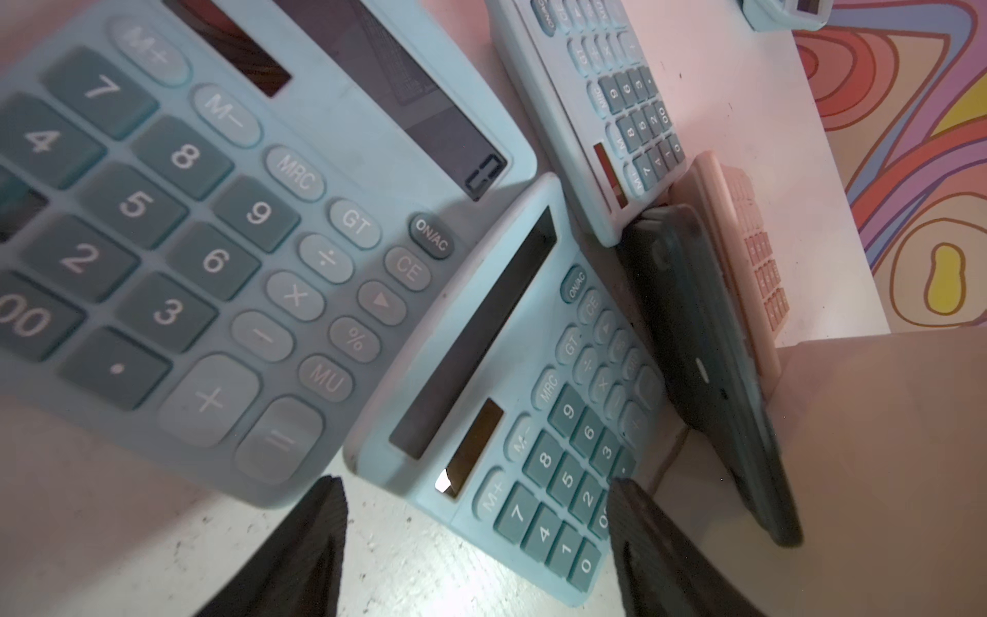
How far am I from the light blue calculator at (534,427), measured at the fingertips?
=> Approximately 0.047m
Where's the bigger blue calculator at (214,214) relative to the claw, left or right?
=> Left
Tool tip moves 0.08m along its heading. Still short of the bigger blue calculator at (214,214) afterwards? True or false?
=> False
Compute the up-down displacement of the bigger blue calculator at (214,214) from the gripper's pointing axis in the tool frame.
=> 0.065m up
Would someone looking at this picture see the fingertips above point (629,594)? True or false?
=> True
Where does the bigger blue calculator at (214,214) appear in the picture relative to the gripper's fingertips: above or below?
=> Above
